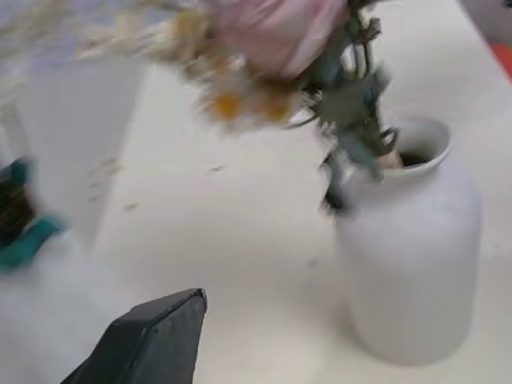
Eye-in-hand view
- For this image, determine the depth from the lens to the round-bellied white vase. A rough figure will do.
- 0.24 m
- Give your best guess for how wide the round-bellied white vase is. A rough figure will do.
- 0.07 m
